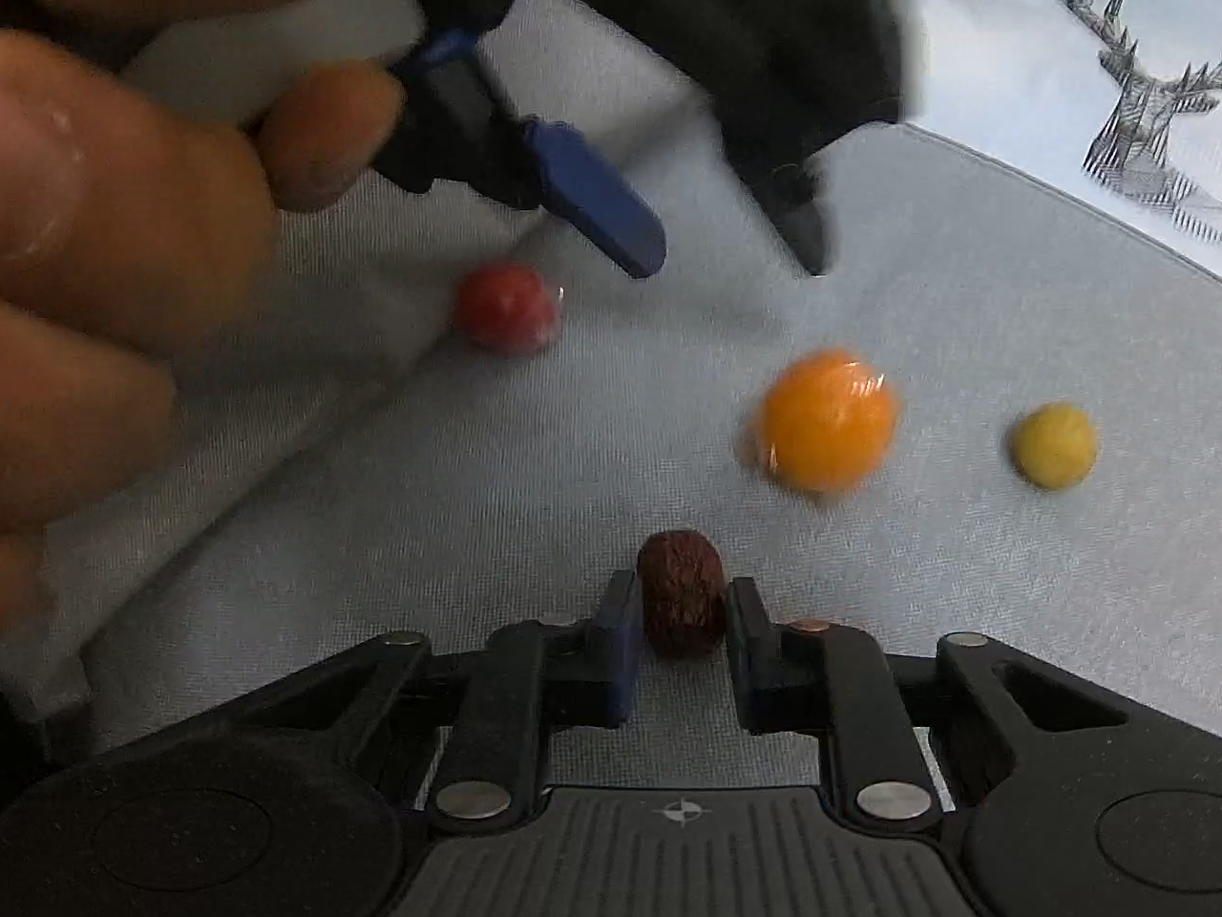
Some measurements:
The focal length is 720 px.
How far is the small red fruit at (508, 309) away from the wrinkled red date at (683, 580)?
Roughly 0.124 metres.

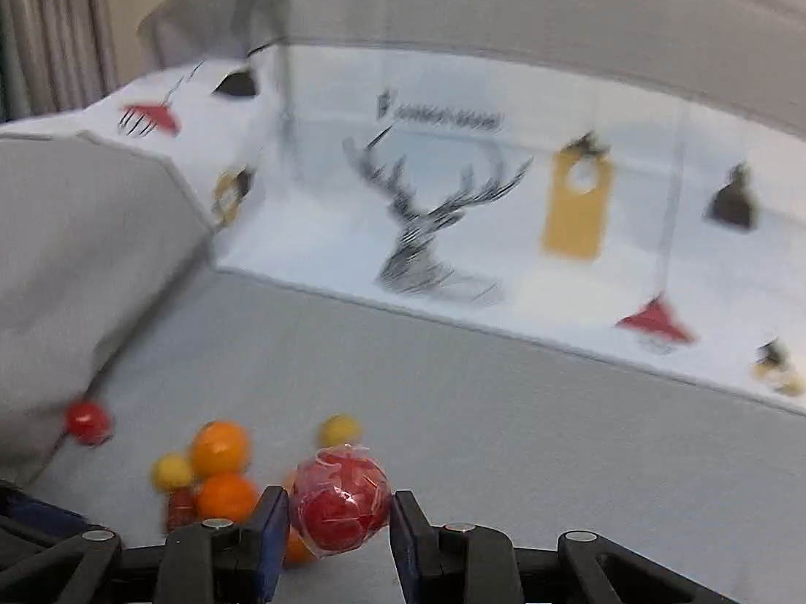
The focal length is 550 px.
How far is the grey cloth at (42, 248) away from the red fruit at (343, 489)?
Roughly 0.333 metres.

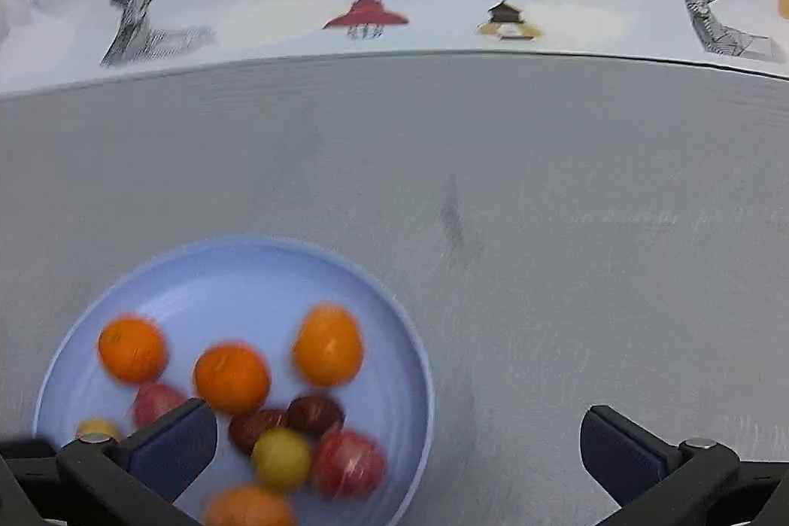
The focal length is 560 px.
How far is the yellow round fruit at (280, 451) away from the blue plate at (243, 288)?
Roughly 0.113 metres.

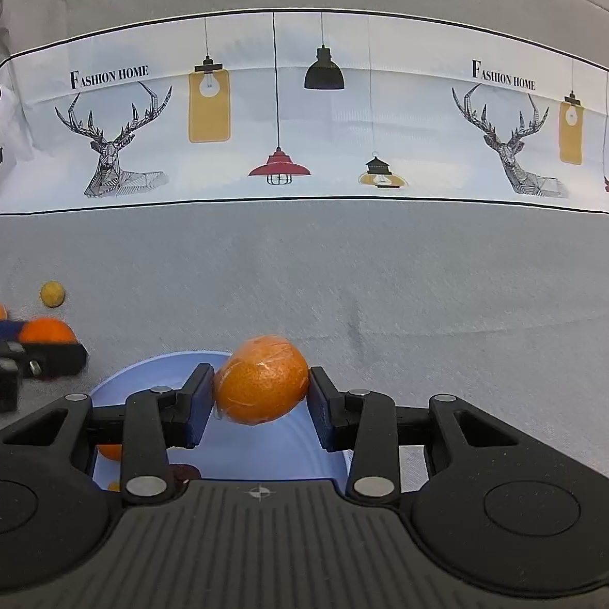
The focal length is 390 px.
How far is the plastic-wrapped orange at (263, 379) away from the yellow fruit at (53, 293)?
Roughly 0.307 metres.

